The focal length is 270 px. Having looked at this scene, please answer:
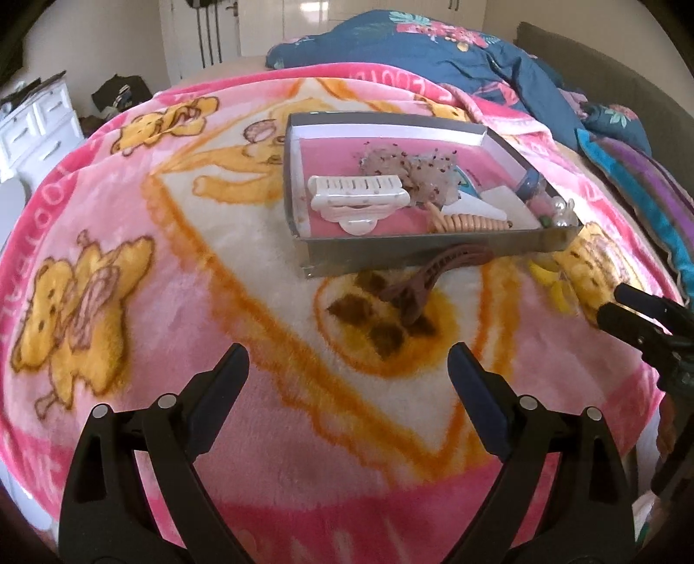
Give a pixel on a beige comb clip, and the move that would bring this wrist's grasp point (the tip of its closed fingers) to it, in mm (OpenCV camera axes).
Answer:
(469, 224), offset (100, -77, 69)

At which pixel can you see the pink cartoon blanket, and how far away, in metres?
(174, 282), 0.173 metres

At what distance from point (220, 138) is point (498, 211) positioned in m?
0.362

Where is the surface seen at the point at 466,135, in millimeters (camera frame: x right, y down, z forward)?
(184, -216, 339)

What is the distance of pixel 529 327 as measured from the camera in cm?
16.6

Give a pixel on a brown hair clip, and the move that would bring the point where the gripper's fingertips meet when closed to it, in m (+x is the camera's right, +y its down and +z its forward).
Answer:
(427, 278), offset (0.049, -0.034, 0.026)

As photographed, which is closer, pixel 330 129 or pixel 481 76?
pixel 330 129

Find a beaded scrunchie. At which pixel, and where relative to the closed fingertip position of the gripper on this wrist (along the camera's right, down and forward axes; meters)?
(412, 167), offset (0.060, -0.133, 0.091)

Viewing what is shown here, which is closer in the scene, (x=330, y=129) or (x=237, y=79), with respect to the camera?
(x=330, y=129)

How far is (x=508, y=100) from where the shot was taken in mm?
487

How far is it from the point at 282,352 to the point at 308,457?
63 millimetres

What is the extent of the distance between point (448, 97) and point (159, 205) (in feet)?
1.747

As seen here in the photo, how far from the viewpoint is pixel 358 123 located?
0.308m

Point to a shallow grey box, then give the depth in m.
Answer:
(434,250), 0.181 m

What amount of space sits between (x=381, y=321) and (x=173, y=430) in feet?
0.436

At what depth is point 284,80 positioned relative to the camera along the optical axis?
0.420 metres

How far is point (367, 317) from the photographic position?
16.7cm

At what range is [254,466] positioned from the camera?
106 millimetres

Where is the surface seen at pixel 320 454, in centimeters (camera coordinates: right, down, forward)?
(-1.3, 9.1, 11.5)

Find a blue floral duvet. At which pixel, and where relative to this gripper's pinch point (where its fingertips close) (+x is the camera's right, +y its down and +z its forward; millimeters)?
(434, 57), offset (189, -508, 277)

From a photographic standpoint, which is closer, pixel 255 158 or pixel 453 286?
pixel 453 286

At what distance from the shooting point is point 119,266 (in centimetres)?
17.7

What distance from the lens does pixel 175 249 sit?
0.193 m
